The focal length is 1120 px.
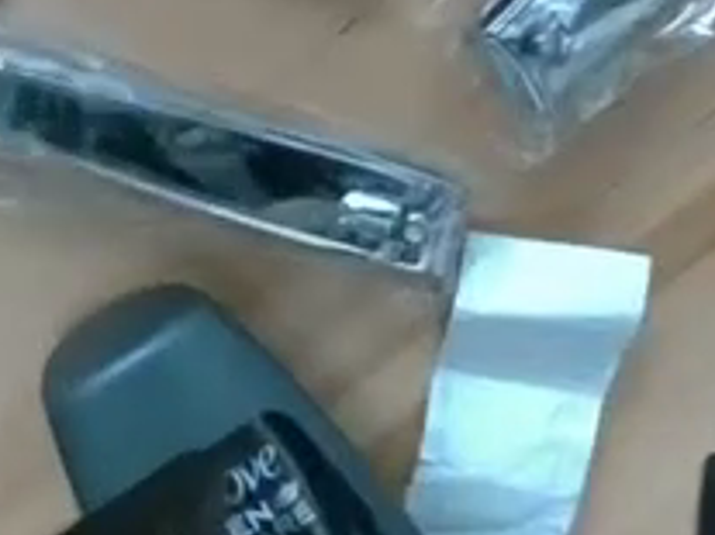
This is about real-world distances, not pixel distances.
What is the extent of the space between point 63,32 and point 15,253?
33 mm

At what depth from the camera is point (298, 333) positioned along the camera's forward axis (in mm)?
176

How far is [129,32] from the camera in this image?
0.158m

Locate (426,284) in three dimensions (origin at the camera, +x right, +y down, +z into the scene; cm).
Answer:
(1.1, 0.3, 17.4)

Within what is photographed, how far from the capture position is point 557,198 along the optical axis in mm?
176

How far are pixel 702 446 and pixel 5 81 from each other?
0.129m

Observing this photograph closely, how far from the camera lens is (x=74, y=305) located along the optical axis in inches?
6.67

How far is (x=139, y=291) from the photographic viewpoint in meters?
0.169

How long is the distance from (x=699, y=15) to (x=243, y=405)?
8.8 centimetres

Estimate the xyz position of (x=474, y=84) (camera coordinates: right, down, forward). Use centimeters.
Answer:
(1.7, -2.7, 16.9)

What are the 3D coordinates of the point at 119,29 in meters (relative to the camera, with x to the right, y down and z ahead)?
(-0.033, -0.033, 0.158)

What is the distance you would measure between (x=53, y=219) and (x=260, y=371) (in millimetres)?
38

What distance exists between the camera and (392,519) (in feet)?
0.536

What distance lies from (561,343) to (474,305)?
16mm

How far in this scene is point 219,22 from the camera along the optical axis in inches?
6.29

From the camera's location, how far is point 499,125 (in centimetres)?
17.1

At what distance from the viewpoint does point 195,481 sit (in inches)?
3.71

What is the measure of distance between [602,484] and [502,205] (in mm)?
55
